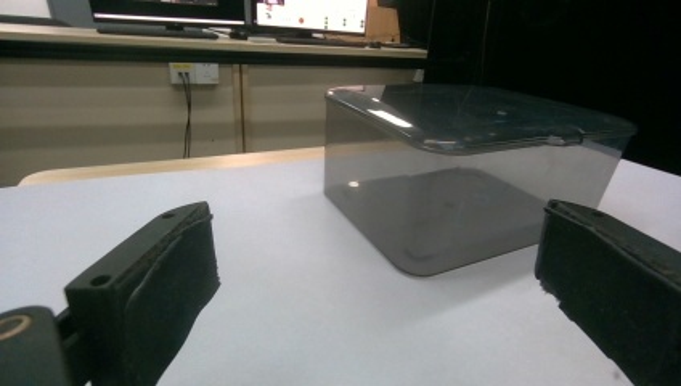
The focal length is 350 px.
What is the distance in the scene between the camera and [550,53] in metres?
1.30

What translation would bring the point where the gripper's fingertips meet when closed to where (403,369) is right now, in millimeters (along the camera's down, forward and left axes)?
(85, 70, -24)

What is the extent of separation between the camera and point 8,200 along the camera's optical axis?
0.998ft

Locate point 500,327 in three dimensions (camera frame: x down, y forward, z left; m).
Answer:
(0.083, 0.214, -0.098)

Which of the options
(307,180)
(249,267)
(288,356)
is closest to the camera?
(288,356)

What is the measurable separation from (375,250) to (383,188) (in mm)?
52

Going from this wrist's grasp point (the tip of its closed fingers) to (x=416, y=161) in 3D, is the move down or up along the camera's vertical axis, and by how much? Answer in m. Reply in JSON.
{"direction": "up", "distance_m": 0.028}

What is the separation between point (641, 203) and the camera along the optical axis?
0.40 metres

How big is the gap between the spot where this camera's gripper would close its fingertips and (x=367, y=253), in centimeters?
16.6

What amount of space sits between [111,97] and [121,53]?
1.008 ft

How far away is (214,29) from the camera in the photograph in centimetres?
157.6

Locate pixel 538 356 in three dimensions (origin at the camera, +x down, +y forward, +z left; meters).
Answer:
(0.093, 0.197, -0.113)

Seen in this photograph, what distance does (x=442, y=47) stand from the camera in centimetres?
138.6

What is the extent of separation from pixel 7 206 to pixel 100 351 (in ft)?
1.13

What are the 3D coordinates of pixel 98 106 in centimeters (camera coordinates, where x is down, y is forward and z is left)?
(-29.9, 119.8, 84.0)

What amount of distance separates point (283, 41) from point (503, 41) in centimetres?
93.5

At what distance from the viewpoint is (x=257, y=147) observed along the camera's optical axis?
1580 millimetres

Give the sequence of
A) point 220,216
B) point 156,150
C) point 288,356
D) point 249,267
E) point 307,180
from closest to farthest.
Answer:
point 288,356
point 249,267
point 220,216
point 307,180
point 156,150

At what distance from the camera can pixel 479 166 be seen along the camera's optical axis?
0.732ft

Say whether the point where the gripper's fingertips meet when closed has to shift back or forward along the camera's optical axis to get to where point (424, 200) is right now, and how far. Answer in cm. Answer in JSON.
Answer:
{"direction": "forward", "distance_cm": 11.2}

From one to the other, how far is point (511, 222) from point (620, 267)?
0.696 ft

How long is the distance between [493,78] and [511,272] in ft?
4.51

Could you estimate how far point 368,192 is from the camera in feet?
0.91

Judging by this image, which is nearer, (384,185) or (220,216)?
(384,185)

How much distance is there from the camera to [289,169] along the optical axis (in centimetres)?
40.8

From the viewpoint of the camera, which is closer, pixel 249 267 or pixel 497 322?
pixel 497 322

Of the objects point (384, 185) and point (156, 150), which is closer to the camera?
point (384, 185)
